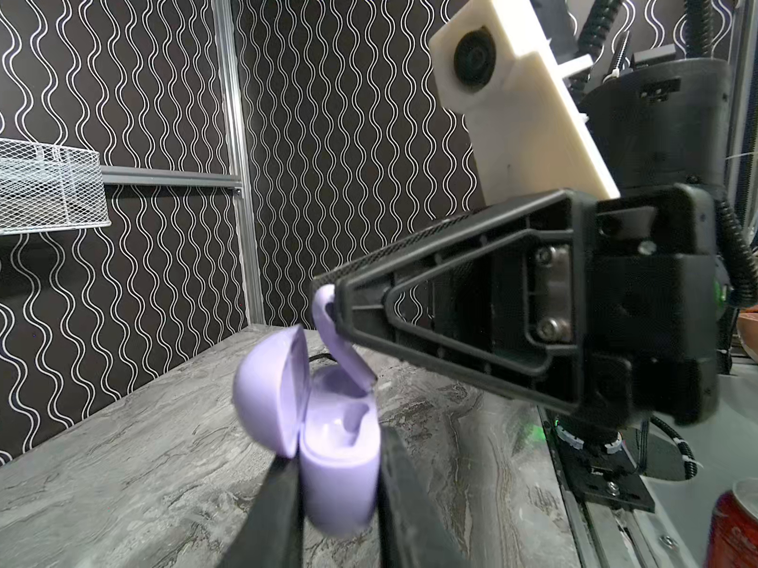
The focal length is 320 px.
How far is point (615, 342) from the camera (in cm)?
9.9
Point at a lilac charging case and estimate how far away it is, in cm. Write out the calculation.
Position in the image: (309, 415)
Edge pixels: (263, 445), (373, 394)
Size in pixels = √((373 − 263)² + (445 − 394)²) = 121 px
Physical size ≈ 3.1 cm
Depth = focal length × physical size / size in pixels = 320 × 3.1 / 121 = 8.2 cm
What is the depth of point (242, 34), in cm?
86.2
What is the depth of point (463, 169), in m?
0.681
